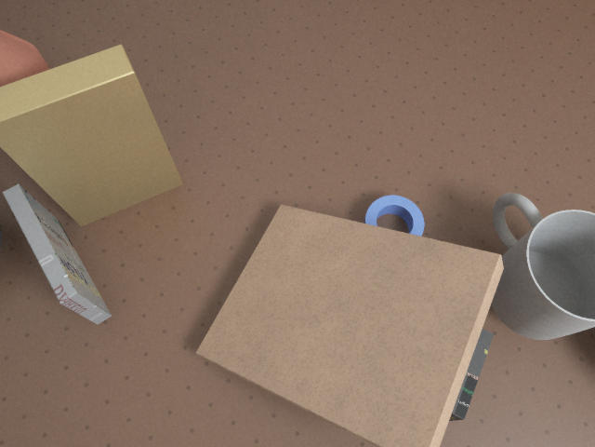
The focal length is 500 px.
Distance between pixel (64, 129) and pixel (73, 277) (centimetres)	11 cm
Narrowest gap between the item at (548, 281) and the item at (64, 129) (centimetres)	27 cm
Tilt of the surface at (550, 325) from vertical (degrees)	1 deg
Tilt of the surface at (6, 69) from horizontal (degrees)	62 deg
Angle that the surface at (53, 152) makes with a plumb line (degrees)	0 deg
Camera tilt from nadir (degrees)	23 deg
